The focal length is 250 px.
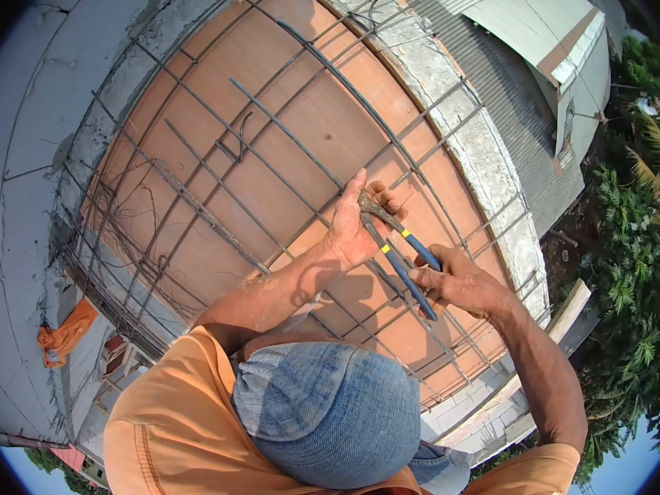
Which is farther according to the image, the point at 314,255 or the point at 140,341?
the point at 140,341

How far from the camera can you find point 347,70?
1.081 ft

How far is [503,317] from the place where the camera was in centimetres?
22.5

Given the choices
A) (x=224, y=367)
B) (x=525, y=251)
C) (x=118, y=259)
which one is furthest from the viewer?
(x=525, y=251)

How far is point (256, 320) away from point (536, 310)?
0.776m

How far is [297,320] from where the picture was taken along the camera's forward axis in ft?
1.495

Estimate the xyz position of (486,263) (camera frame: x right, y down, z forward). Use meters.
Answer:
(0.357, 0.035, 0.496)

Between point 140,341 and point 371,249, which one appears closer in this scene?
point 371,249

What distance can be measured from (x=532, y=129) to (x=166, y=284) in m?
6.521

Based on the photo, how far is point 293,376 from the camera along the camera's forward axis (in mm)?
155

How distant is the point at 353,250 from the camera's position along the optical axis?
333 mm

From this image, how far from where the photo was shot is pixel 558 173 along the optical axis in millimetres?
4229

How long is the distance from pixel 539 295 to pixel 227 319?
0.778 m

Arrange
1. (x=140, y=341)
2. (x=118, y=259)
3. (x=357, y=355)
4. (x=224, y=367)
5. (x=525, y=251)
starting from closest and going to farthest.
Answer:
(x=357, y=355) → (x=224, y=367) → (x=118, y=259) → (x=525, y=251) → (x=140, y=341)

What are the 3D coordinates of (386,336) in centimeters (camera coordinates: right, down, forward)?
(12.7, 20.3, 54.1)

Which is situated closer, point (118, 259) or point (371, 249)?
point (371, 249)

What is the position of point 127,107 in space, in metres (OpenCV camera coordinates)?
(-0.396, -0.272, 0.315)

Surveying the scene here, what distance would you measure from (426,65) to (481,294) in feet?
1.196

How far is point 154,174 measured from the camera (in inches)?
13.81

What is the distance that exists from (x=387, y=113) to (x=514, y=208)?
0.332 metres

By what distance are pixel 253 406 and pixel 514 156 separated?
6.255 metres

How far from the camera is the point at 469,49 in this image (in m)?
3.315

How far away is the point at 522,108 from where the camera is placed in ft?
11.921
